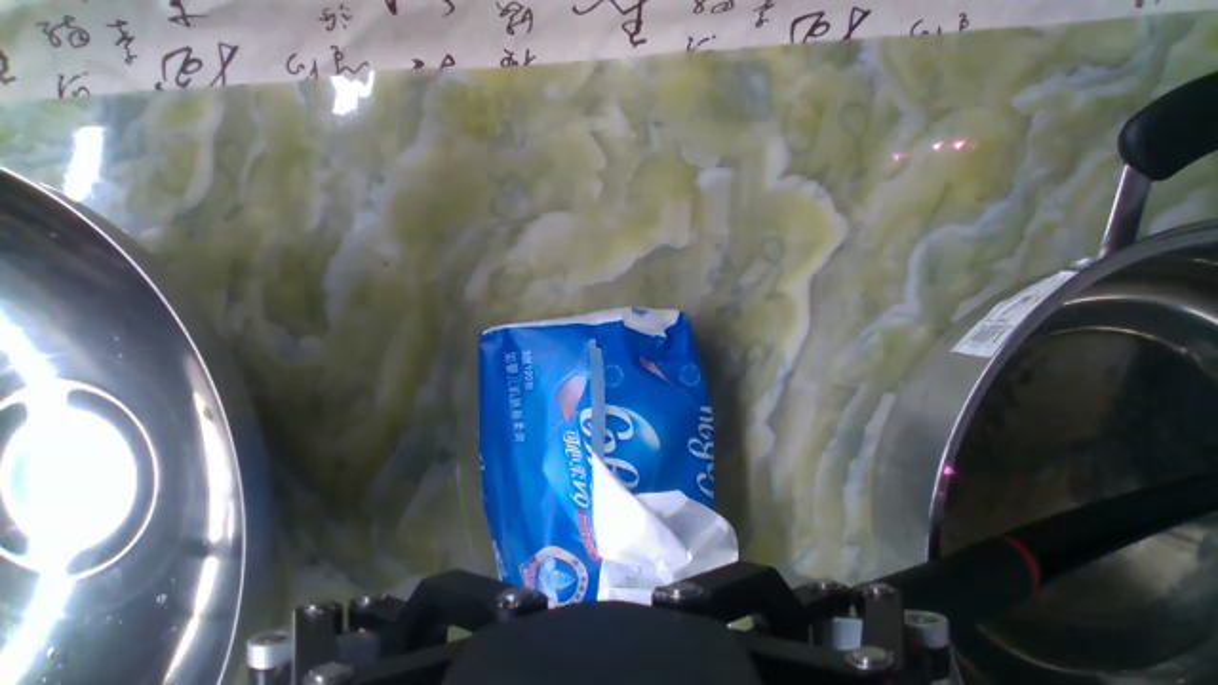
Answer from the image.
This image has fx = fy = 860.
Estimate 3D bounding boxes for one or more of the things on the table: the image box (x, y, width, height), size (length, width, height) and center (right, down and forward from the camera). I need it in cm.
- blue tissue pack: [480, 308, 234, 297]; [12.5, 10.6, 4.9]; [-0.5, 5.1, 40.1] cm

